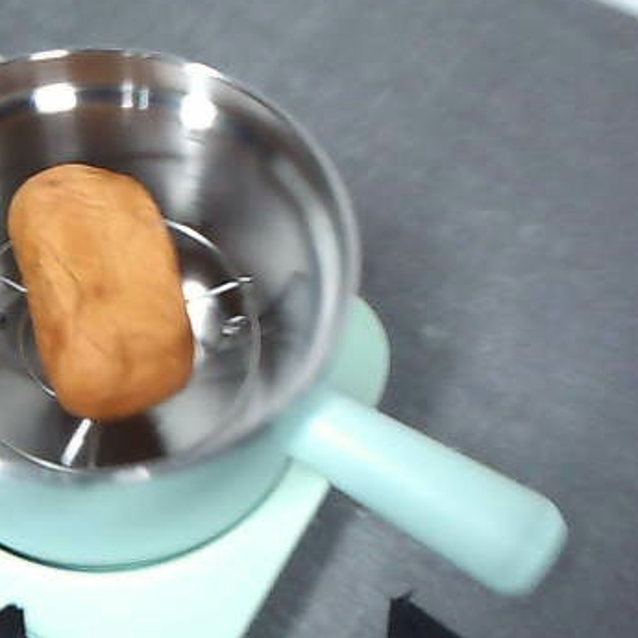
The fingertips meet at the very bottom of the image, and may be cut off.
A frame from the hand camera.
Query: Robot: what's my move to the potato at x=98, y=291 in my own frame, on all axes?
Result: Left by 3.2 centimetres / up by 2.1 centimetres / forward by 13.9 centimetres
